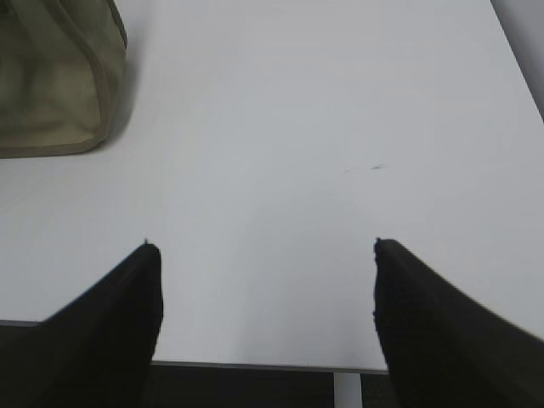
> Horizontal alignment with the bag near (63, 47) requires moving which way, left or right?
A) left
B) right
A
> Would the bag near (63, 47) remain out ahead of the end effector after it moves 200 millimeters forward?
A) No
B) Yes
B
> Up-down offset from the TCP line to the bag near (63, 47), per the wrist camera?
A) 35 millimeters down
B) 35 millimeters up
B
